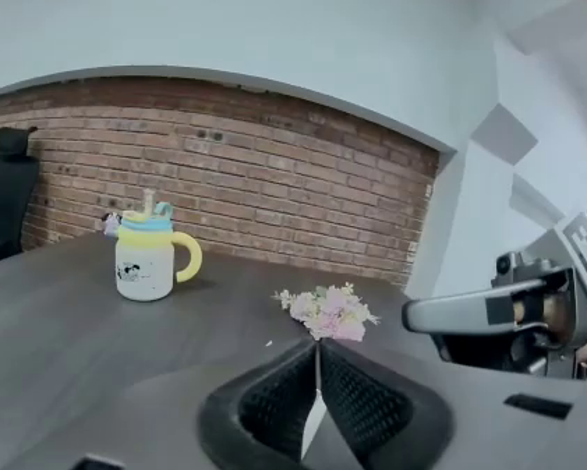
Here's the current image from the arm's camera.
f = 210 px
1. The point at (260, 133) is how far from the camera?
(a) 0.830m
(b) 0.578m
(a) 0.830m
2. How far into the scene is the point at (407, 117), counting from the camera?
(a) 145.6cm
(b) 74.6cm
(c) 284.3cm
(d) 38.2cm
(b) 74.6cm
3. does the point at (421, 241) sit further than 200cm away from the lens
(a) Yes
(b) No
(b) No
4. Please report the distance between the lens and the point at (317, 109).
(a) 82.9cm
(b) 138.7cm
(a) 82.9cm
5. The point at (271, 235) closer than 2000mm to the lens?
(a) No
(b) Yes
(b) Yes
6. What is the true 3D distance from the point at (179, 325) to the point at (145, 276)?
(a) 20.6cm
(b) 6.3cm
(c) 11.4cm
(c) 11.4cm
